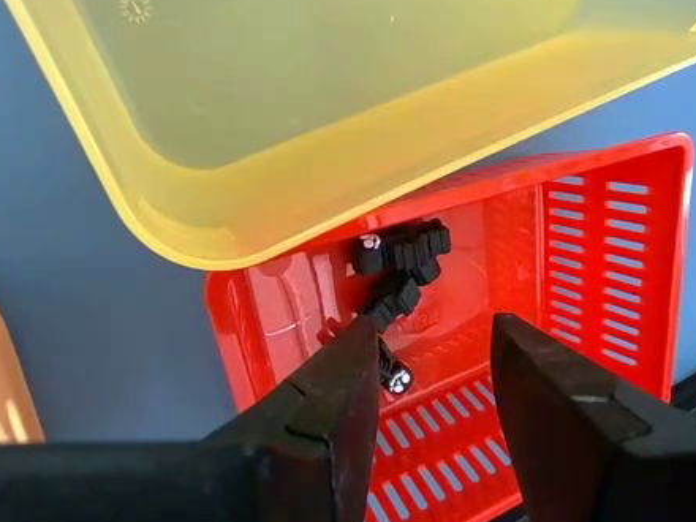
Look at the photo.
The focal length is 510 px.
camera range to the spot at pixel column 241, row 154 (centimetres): 15.7
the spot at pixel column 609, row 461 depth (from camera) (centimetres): 6.0
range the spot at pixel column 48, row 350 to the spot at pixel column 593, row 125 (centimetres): 21.3
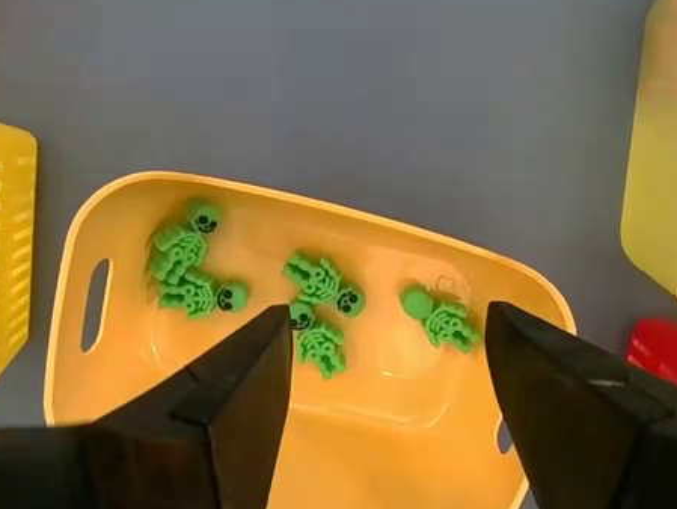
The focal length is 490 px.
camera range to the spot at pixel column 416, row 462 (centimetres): 19.4
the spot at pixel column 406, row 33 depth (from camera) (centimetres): 18.0
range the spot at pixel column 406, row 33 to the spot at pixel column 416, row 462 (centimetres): 16.5
